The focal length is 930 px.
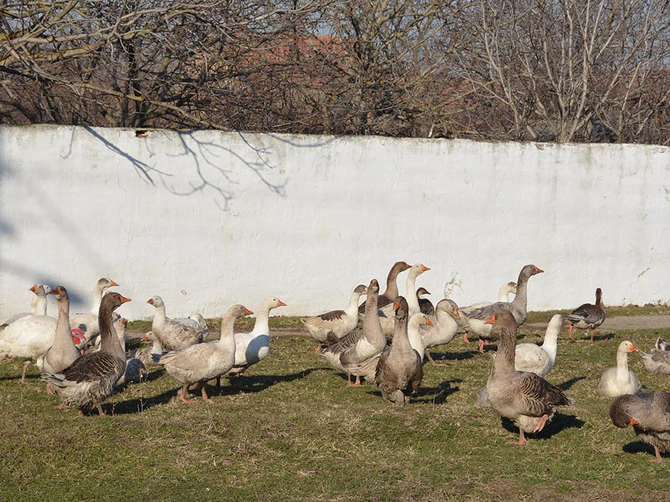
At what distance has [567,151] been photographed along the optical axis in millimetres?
17163

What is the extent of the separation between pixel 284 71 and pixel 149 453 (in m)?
11.5

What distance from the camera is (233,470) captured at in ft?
25.5

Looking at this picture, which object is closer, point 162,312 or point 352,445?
point 352,445

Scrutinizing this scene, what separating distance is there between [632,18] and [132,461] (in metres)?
16.4

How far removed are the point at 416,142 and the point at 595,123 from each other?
668cm

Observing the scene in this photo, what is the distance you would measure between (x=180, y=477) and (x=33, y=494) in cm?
113

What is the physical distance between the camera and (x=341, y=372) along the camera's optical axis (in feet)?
39.0

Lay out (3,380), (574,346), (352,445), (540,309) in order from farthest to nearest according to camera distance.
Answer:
(540,309) > (574,346) > (3,380) > (352,445)

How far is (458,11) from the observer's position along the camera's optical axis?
65.9ft

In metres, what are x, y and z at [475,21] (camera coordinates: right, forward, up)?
(3.07, 20.12, 5.01)

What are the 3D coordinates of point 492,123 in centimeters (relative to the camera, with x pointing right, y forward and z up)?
(365, 2137, 294)

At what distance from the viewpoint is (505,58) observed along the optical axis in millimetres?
20239

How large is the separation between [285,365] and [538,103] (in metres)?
9.82

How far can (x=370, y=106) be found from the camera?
18.9 metres

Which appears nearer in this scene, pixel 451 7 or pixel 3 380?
pixel 3 380

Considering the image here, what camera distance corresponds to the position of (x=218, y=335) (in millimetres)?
13830

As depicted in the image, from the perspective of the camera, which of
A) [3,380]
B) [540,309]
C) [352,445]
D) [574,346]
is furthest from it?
[540,309]

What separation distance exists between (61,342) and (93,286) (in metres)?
4.66

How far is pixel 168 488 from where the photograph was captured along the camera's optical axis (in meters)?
7.29

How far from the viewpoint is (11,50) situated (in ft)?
44.0

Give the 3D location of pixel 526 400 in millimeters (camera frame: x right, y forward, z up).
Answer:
(1756, 8554, -1369)

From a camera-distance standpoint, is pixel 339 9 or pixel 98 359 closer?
pixel 98 359
